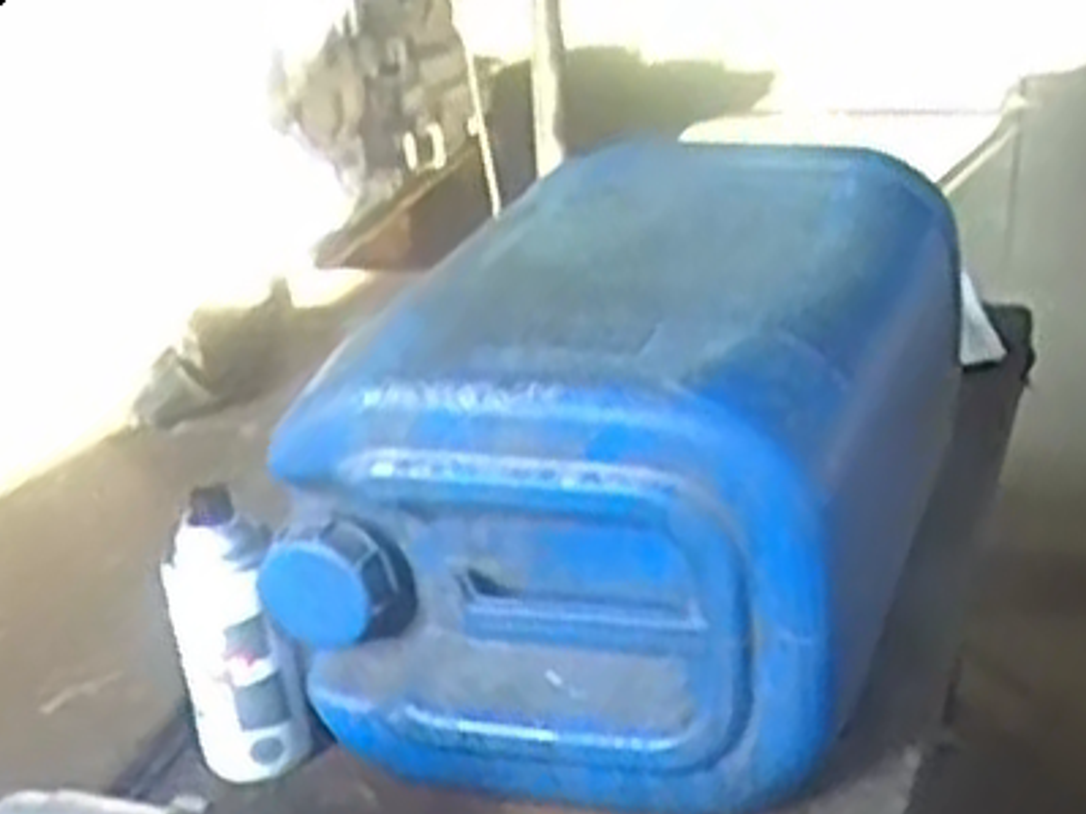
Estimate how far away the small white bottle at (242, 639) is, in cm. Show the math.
Opposite edges: (198, 487), (268, 779)
Physical size ≈ 15.8 cm
Size in pixels = sqrt((268 - 198)^2 + (779 - 487)^2) = 300 px
Focal length ≈ 1730 px
Distance from the camera = focal length * physical size / size in pixels = 1730 * 15.8 / 300 = 91.1 cm
